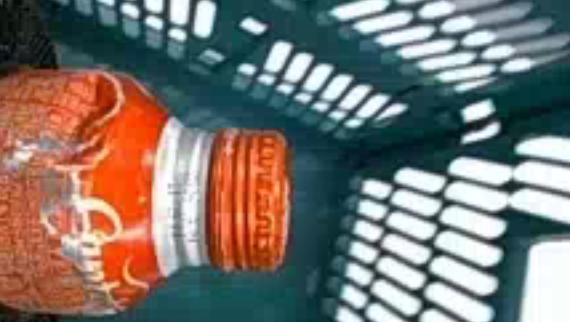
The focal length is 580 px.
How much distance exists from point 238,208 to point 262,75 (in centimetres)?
20.5

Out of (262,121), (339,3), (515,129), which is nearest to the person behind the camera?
(339,3)

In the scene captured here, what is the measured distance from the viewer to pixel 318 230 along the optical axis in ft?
1.279

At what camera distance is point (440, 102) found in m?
0.311

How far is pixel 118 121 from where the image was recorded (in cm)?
13.4

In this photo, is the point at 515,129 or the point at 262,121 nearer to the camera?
the point at 515,129

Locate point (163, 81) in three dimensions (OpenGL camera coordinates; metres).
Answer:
(-0.074, 0.048, -0.348)

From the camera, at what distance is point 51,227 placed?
0.127 m

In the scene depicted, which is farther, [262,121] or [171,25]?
[262,121]

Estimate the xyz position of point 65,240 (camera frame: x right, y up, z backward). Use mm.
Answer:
(-50, -18, -127)

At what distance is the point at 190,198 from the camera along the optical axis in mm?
136

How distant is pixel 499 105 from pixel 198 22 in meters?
0.157

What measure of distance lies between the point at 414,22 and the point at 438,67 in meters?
0.038

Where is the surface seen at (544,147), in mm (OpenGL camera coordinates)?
(119, 6, -270)

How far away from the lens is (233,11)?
0.908 feet

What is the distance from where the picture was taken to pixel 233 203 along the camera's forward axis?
0.446 ft

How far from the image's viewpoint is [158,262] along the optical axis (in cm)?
13.8

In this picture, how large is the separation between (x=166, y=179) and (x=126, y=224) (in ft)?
0.046

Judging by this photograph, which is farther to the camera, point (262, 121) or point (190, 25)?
point (262, 121)

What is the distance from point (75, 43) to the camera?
324mm

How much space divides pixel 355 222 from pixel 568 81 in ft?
0.513

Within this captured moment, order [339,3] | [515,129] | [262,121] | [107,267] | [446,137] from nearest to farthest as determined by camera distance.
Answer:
[107,267] < [339,3] < [515,129] < [446,137] < [262,121]

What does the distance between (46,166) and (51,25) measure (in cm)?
22.0
